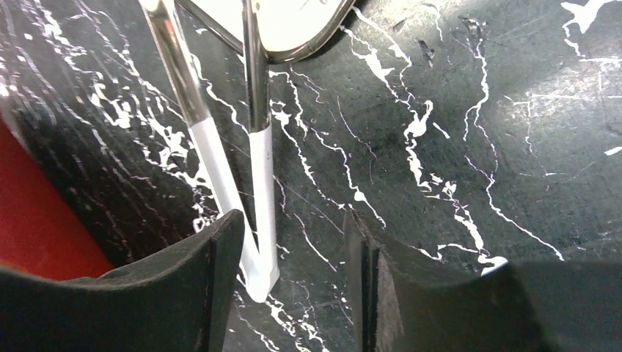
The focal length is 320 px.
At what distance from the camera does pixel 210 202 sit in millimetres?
256

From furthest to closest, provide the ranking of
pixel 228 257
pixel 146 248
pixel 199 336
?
pixel 146 248 > pixel 228 257 > pixel 199 336

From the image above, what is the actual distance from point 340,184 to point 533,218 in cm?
10.7

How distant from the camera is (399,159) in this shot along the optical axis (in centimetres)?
18.3

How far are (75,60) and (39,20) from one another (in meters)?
0.038

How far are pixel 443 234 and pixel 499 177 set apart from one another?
0.153 ft

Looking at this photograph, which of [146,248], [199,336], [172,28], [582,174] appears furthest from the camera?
[146,248]

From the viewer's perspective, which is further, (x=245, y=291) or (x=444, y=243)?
(x=245, y=291)

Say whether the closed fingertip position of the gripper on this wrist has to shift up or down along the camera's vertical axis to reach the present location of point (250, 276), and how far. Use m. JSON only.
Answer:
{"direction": "down", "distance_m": 0.064}

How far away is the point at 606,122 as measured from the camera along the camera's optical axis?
0.140 meters

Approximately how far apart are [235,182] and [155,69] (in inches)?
3.82

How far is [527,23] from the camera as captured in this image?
136 mm

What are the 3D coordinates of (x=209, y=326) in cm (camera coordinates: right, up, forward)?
(-3.1, -4.5, 9.7)

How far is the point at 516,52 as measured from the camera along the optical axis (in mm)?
141

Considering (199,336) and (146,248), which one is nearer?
(199,336)

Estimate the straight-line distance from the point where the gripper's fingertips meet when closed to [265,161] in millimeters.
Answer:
60

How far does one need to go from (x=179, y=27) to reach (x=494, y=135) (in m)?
0.185

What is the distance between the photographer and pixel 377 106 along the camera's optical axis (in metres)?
0.175

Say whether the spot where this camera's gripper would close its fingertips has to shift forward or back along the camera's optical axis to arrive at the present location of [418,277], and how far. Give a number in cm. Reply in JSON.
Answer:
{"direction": "back", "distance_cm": 8.0}

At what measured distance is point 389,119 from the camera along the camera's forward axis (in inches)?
6.90

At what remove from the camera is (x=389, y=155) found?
0.184 metres

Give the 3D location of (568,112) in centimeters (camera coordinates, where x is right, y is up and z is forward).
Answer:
(11.7, 3.0, 14.3)

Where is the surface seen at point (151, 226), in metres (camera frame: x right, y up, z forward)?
(-0.152, -0.045, 0.301)

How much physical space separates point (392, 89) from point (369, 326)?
11.9 cm

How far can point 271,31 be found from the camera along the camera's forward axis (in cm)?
16.6

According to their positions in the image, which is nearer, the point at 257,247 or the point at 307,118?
the point at 307,118

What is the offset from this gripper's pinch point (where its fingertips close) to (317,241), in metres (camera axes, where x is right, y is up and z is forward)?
(0.013, -0.028, 0.082)
